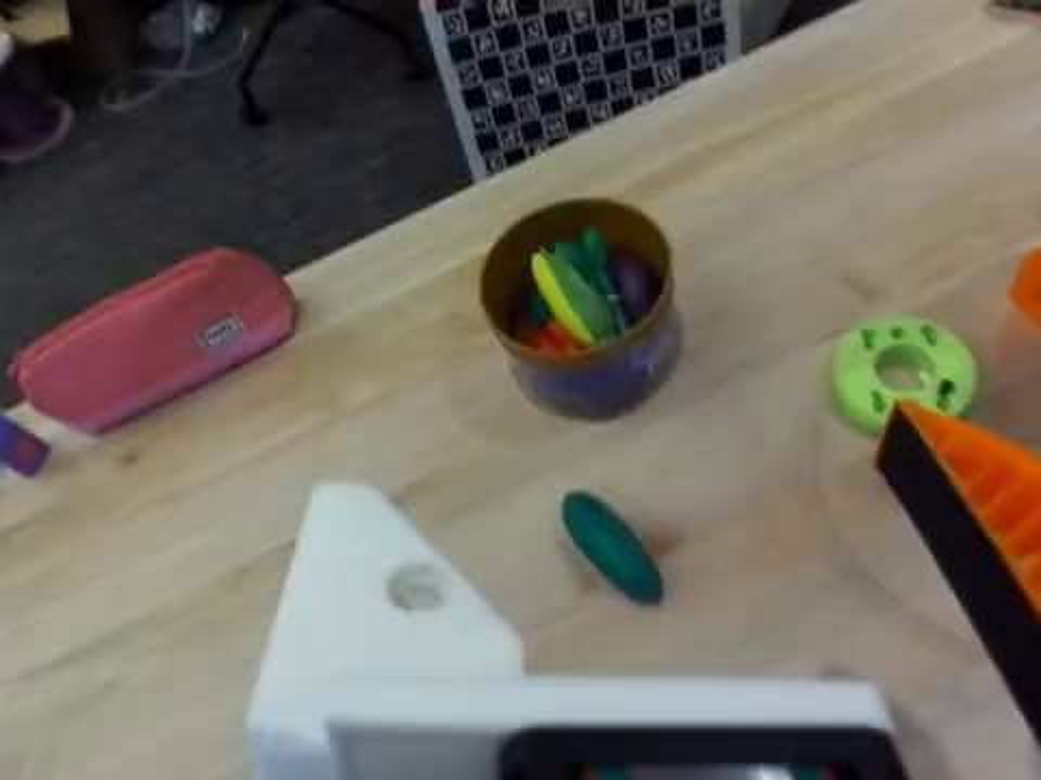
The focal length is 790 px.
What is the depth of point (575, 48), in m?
1.68
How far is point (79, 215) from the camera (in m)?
2.55
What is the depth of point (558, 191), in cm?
73.8
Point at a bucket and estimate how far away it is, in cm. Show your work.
Location: (590, 386)
Edge pixels: (565, 201), (595, 416)
Size in pixels = sqrt((595 - 565)^2 + (416 - 201)^2) = 217 px
Physical size: about 16.2 cm
Distance from the camera = focal length * physical size / size in pixels = 790 * 16.2 / 217 = 59.0 cm
